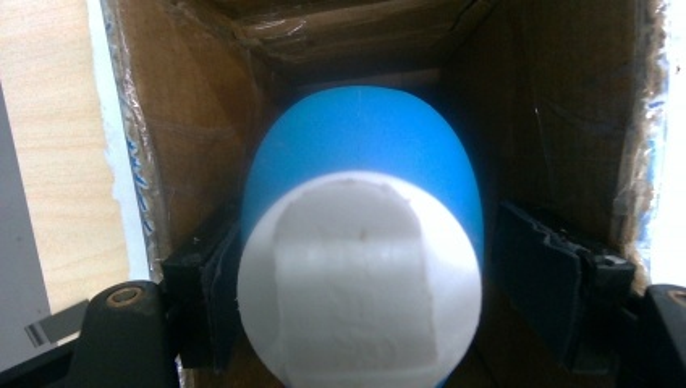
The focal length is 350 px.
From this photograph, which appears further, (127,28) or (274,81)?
(274,81)

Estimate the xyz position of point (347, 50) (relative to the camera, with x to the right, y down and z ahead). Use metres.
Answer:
(0.002, -0.066, 0.162)

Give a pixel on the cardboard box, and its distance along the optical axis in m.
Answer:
[558, 122], 0.090 m

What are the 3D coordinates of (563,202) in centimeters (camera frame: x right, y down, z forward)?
(4.9, 0.2, 7.8)

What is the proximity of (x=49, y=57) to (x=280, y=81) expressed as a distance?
20.3 cm

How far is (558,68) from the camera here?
89 millimetres

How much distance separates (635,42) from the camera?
66 mm

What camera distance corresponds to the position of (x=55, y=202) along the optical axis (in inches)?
10.49

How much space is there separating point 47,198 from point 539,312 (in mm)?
331

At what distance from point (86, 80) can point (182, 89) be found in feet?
0.744

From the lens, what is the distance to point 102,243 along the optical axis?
266 millimetres

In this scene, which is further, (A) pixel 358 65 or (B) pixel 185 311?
(A) pixel 358 65

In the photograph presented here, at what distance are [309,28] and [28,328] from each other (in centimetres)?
34.2

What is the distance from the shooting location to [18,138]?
264 millimetres

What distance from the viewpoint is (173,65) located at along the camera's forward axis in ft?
0.282

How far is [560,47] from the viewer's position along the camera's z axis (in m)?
0.088

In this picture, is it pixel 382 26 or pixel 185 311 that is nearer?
pixel 185 311

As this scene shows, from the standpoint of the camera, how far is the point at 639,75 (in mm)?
66
